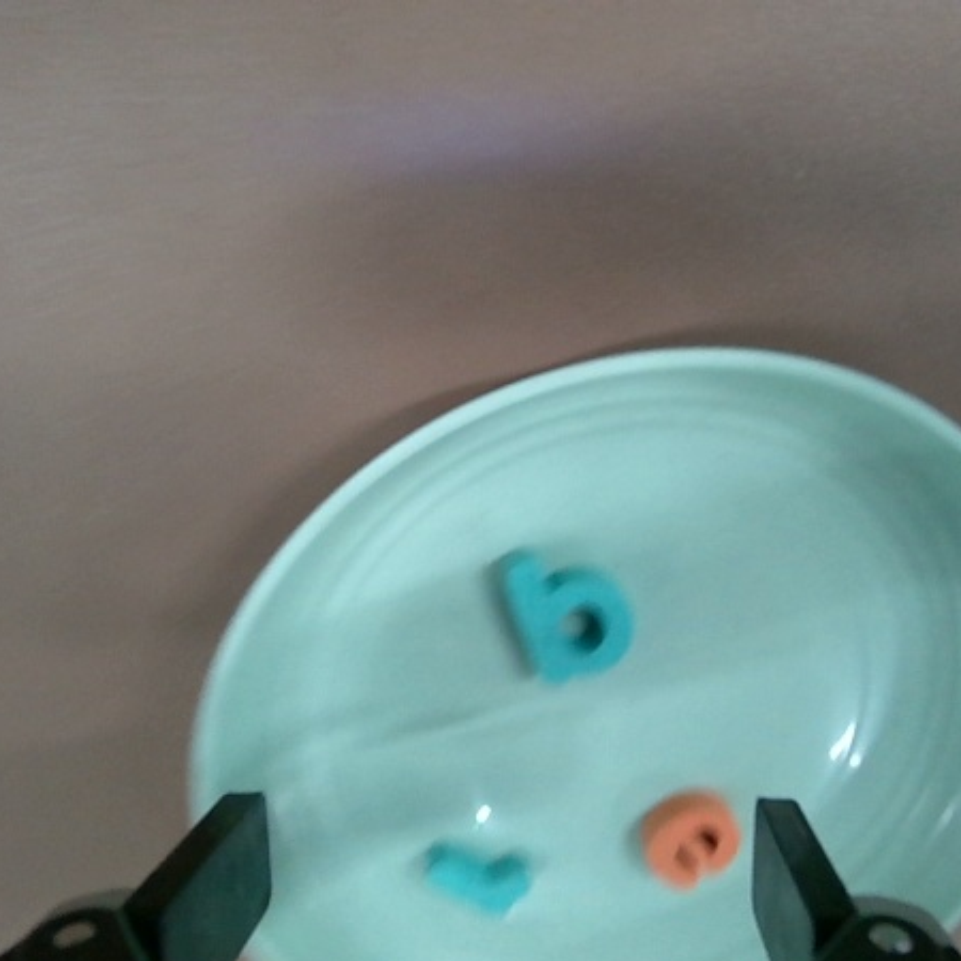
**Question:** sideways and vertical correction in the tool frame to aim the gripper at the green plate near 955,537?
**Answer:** It's 4 inches right and 2 inches up.

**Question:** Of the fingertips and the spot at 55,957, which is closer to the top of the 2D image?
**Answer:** The fingertips are closer to the top edge than the spot at 55,957.

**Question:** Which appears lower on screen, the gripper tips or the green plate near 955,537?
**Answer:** In the picture, the gripper tips appear lower than the green plate near 955,537.

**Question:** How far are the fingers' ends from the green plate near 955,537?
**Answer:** Distance is 4 inches.

